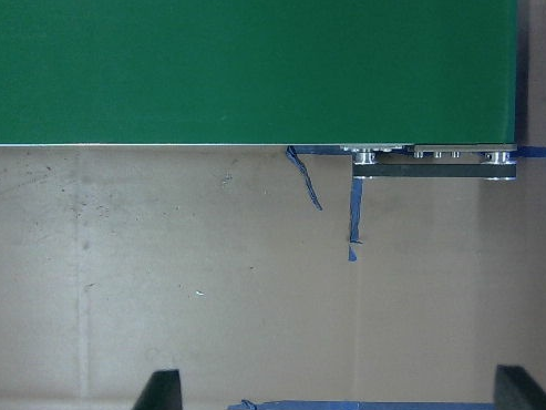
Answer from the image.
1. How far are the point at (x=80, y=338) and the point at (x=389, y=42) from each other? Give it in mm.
377
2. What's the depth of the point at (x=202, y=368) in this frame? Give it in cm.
48.7
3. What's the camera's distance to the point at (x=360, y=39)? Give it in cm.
38.4
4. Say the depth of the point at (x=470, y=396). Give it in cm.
47.9
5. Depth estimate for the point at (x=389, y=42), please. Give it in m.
0.383
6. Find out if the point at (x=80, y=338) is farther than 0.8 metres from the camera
nope
